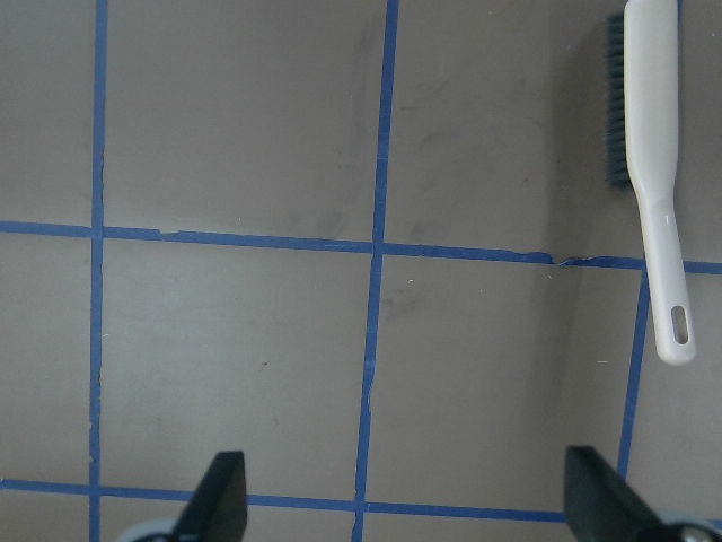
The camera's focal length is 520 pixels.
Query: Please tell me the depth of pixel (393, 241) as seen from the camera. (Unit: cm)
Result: 45.8
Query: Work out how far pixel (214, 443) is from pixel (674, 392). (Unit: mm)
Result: 422
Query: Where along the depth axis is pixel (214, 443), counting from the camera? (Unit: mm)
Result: 478
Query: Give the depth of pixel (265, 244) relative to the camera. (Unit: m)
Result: 0.458
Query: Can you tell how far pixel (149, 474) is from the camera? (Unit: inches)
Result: 19.0
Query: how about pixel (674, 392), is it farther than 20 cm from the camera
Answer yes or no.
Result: Yes
